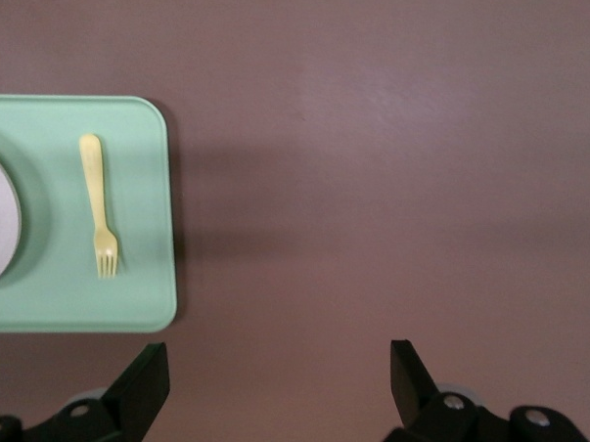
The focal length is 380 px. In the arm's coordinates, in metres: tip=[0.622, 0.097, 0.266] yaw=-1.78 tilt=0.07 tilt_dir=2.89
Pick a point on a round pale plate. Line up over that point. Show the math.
Round pale plate: at (3, 198)
Going straight down, the gripper lands at: (293, 217)
Gap right in the picture ≈ -0.318 m
Gap up in the picture ≈ 0.028 m
Picture right, in the arm's axes = (cos(yaw), sin(yaw)) = (cos(-1.78), sin(-1.78)) = (-0.208, -0.978)
Picture up, in the arm's axes = (-sin(yaw), cos(yaw)) = (0.978, -0.208)
Move = gap right × picture right + gap up × picture up = -0.318 × (-0.208, -0.978) + 0.028 × (0.978, -0.208) = (0.094, 0.305) m
Goal = tip + move = (0.622, 0.097) + (0.094, 0.305) = (0.716, 0.402) m
Distance to move = √(0.094² + 0.305²) = 0.319 m
Lined up before moving (within 0.02 m)? 0.319 ≥ 0.02, so no
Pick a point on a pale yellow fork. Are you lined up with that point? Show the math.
Pale yellow fork: at (105, 242)
Going straight down, the gripper lands at: (293, 217)
Gap right in the picture ≈ -0.213 m
Gap up in the picture ≈ -0.025 m
Picture right, in the arm's axes = (cos(yaw), sin(yaw)) = (cos(-1.78), sin(-1.78)) = (-0.208, -0.978)
Picture up, in the arm's axes = (-sin(yaw), cos(yaw)) = (0.978, -0.208)
Move = gap right × picture right + gap up × picture up = -0.213 × (-0.208, -0.978) + (-0.025) × (0.978, -0.208) = (0.020, 0.214) m
Goal = tip + move = (0.622, 0.097) + (0.020, 0.214) = (0.642, 0.311) m
Distance to move = √(0.020² + 0.214²) = 0.215 m
Lined up (within 0.02 m)? 0.215 ≥ 0.02, so no
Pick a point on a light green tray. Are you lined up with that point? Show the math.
Light green tray: at (49, 290)
Going straight down, the gripper lands at: (293, 217)
Gap right in the picture ≈ -0.286 m
Gap up in the picture ≈ -0.083 m
Picture right, in the arm's axes = (cos(yaw), sin(yaw)) = (cos(-1.78), sin(-1.78)) = (-0.208, -0.978)
Picture up, in the arm's axes = (-sin(yaw), cos(yaw)) = (0.978, -0.208)
Move = gap right × picture right + gap up × picture up = -0.286 × (-0.208, -0.978) + (-0.083) × (0.978, -0.208) = (-0.022, 0.297) m
Goal = tip + move = (0.622, 0.097) + (-0.022, 0.297) = (0.600, 0.394) m
Distance to move = √((-0.022)² + 0.297²) = 0.298 m
Lined up (within 0.02 m)? 0.298 ≥ 0.02, so no
